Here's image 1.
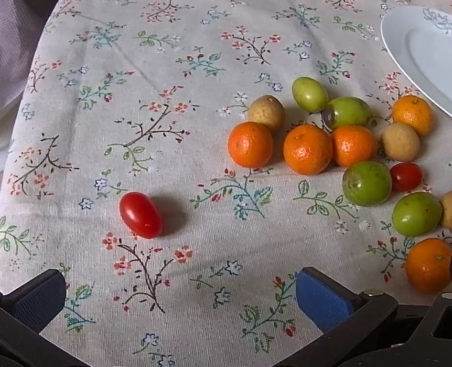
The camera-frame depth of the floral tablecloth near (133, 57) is 29.8 cm.
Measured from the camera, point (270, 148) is 22.4 cm away.
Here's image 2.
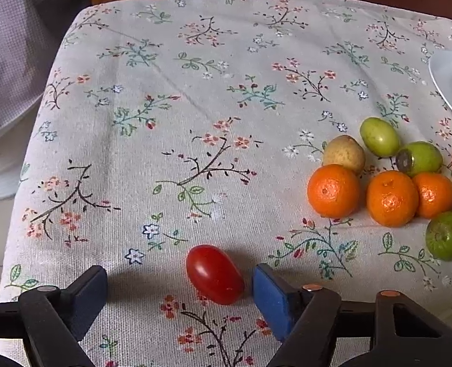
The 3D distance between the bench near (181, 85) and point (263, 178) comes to 10.2 cm.
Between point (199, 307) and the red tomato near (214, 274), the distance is 2.0 cm.
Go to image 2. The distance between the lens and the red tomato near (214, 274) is 15.1 cm.
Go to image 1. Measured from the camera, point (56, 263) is 19.2 cm away.
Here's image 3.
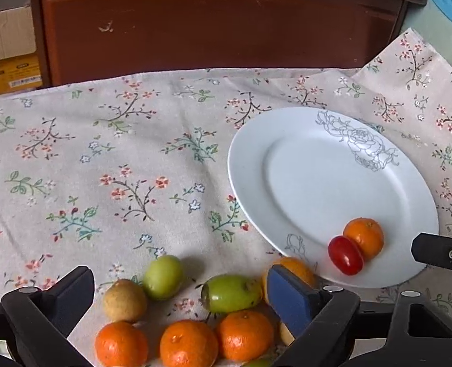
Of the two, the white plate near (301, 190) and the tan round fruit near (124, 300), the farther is the white plate.
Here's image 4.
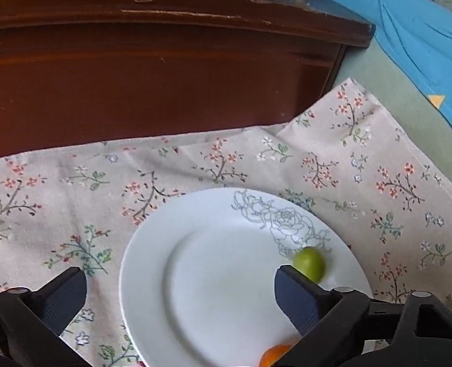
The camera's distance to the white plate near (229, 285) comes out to 26.0 cm.
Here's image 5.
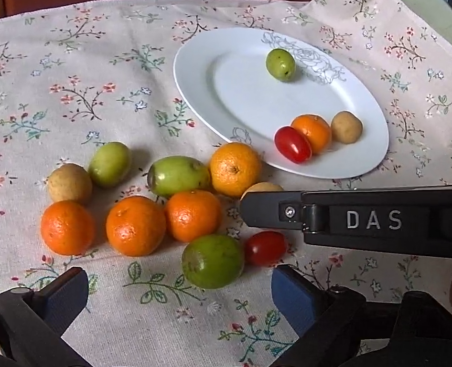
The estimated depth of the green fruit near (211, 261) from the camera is 17.5 cm.
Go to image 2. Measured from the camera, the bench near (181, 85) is 26.0 cm away.
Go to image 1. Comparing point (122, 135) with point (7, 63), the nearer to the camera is point (122, 135).
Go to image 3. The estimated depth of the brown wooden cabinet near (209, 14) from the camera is 33.8 cm.
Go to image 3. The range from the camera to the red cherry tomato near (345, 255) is 23.0 cm.
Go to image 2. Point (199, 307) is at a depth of 15.8 cm.
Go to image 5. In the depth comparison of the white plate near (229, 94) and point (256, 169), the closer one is point (256, 169).
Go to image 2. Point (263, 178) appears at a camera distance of 21.1 cm.
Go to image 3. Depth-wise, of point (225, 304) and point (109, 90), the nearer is point (225, 304).
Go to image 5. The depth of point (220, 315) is 18.1 cm.
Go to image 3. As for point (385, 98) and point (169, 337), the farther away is point (385, 98).
